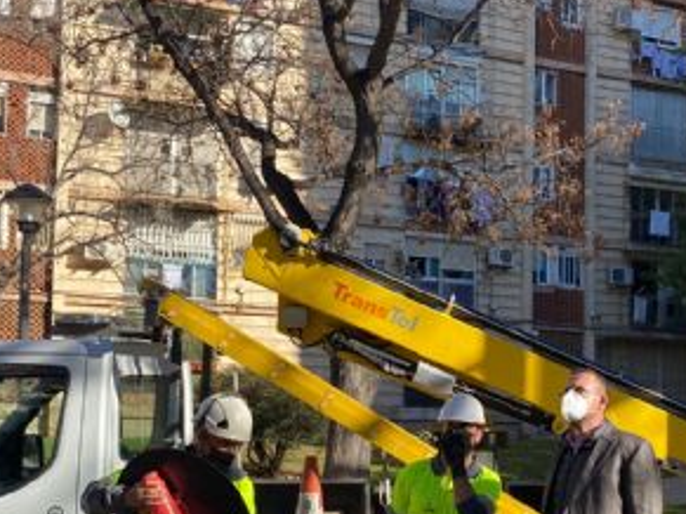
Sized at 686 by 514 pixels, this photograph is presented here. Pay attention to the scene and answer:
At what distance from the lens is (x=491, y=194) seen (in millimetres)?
19287

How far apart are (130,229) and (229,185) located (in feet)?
19.0

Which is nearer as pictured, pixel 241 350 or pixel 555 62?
pixel 241 350

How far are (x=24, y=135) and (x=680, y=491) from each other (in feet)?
89.1

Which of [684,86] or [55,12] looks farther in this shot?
[684,86]

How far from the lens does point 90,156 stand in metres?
29.5

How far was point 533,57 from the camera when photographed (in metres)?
38.7

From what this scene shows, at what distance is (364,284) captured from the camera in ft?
23.1

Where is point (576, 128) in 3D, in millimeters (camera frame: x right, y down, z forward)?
(6966, -3830, 39555)

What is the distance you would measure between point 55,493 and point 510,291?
109 feet

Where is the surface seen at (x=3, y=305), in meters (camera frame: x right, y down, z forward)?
(-7.84, 1.15, 31.54)

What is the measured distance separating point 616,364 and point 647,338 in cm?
126

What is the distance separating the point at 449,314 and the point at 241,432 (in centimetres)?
202

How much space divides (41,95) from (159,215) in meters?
4.34

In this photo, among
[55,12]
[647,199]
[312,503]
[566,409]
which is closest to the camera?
[566,409]

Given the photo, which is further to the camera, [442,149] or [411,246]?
[411,246]

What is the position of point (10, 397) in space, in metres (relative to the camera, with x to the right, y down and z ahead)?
(-1.50, 0.64, 6.12)

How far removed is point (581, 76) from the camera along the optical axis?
40011 millimetres

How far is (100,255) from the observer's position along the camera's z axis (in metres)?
28.5

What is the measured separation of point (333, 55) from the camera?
1451cm

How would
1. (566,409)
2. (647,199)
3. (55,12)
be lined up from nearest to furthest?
(566,409), (55,12), (647,199)

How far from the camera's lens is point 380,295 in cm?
699

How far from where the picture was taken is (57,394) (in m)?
6.09
